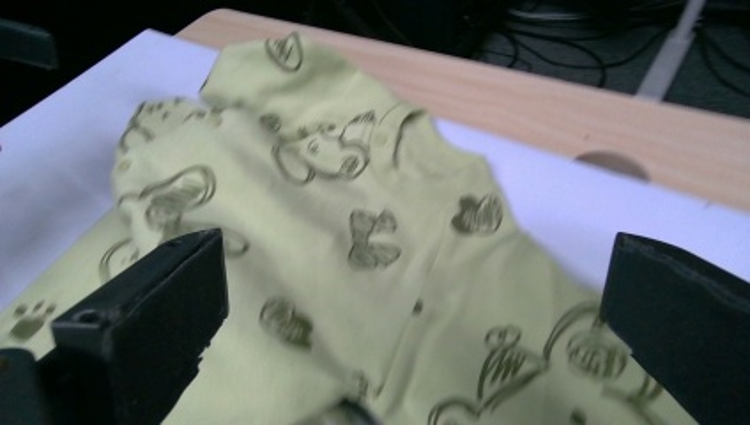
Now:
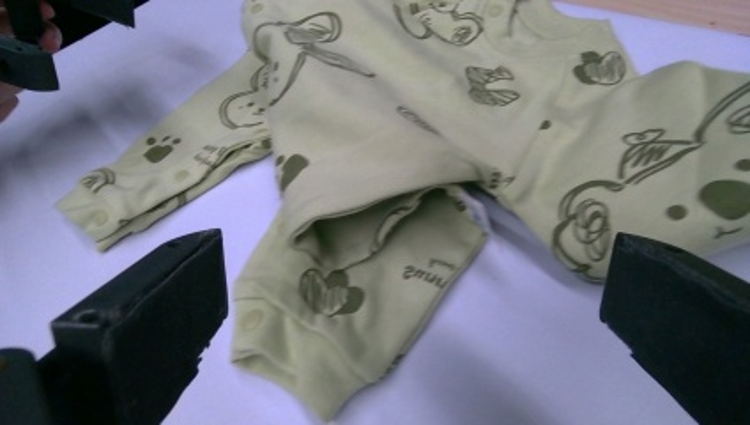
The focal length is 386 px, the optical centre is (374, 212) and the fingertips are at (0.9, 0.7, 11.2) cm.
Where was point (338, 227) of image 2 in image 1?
out of view
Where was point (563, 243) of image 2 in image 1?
out of view
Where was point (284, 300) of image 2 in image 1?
out of view
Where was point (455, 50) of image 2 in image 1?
[340, 190]
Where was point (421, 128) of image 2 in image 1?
[283, 344]
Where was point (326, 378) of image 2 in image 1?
out of view
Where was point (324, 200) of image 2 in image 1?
out of view
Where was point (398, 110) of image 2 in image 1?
[261, 316]
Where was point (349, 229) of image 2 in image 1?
out of view
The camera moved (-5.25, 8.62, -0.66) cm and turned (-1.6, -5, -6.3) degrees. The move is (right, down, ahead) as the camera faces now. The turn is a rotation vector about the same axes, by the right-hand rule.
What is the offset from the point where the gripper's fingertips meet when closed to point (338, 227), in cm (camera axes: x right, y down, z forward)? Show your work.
In image 1: out of view, so can't triangulate
Depth by eye ≈ 17.8 cm
Right of the camera = (x - centre x) * depth / focal length = (338 - 374) * 17.8 / 386 = -1.7 cm
Down from the camera = (y - centre y) * depth / focal length = (227 - 212) * 17.8 / 386 = 0.7 cm
Offset = (right, down, depth) - fingertips = (-1.7, 0.7, 17.8) - (0.9, 0.7, 11.2) = (-2.6, 0.0, 6.6) cm
Would the fingertips close on that exact spot? no
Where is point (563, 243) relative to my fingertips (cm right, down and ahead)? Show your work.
In image 1: out of view, so can't triangulate
Depth by eye ≈ 15.6 cm
Right of the camera = (x - centre x) * depth / focal length = (563 - 374) * 15.6 / 386 = 7.6 cm
Down from the camera = (y - centre y) * depth / focal length = (243 - 212) * 15.6 / 386 = 1.3 cm
Offset = (right, down, depth) - fingertips = (7.6, 1.3, 15.6) - (0.9, 0.7, 11.2) = (6.7, 0.6, 4.4) cm
Would the fingertips close on that exact spot? no
